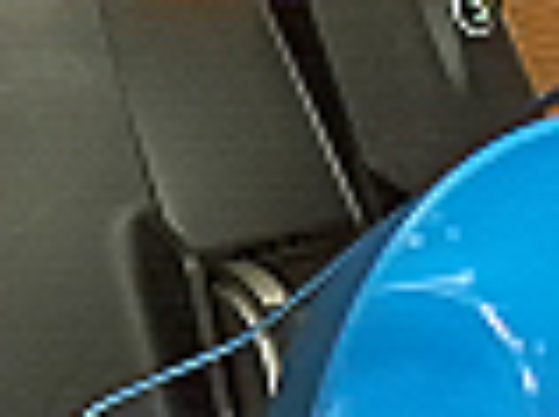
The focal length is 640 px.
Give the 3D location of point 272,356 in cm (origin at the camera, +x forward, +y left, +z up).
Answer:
(37.7, 0.5, -8.6)

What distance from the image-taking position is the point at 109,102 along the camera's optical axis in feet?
1.508

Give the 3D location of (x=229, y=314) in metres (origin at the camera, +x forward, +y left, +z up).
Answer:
(0.389, 0.031, -0.064)

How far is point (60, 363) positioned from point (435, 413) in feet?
0.896

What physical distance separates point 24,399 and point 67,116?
19.7cm

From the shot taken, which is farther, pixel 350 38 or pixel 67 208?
pixel 350 38

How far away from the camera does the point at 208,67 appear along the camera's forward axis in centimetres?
55.8

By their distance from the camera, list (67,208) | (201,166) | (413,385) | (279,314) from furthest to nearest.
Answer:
1. (201,166)
2. (67,208)
3. (279,314)
4. (413,385)

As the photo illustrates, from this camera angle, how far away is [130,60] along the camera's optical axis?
528 mm

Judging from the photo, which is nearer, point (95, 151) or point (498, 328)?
point (498, 328)

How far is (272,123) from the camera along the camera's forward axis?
0.564m

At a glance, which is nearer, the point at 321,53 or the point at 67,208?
the point at 67,208

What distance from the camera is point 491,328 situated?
218mm

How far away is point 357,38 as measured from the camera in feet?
1.939

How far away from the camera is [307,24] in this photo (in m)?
0.581

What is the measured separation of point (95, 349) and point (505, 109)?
45.1cm

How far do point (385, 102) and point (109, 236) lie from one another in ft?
0.921

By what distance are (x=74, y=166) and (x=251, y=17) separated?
249mm

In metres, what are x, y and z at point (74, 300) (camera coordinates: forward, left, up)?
(0.406, 0.135, -0.061)

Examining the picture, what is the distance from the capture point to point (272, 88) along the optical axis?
1.896 ft

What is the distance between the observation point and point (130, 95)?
1.684 ft

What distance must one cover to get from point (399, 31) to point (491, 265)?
44.9cm

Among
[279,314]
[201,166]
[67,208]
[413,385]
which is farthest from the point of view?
[201,166]
